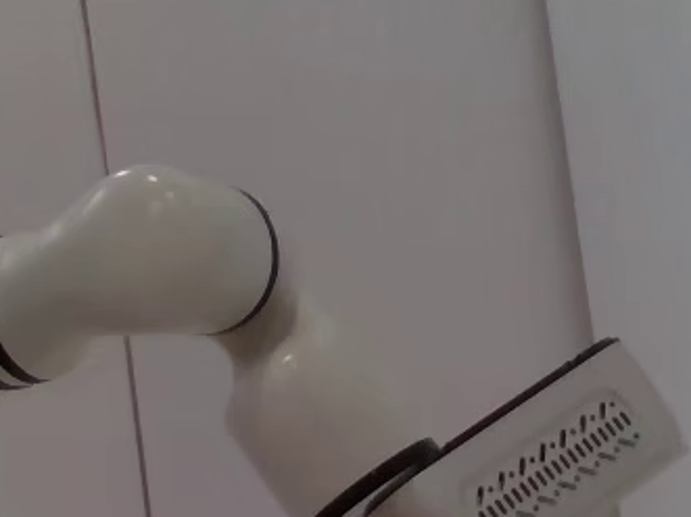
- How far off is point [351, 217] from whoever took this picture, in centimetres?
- 99.3 cm.
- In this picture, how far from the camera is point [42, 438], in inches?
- 34.7 in.
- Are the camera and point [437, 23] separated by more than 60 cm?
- Yes.
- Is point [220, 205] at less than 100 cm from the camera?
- Yes.
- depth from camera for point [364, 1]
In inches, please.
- 40.1 in.
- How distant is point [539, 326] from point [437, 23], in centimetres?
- 26.1 cm.
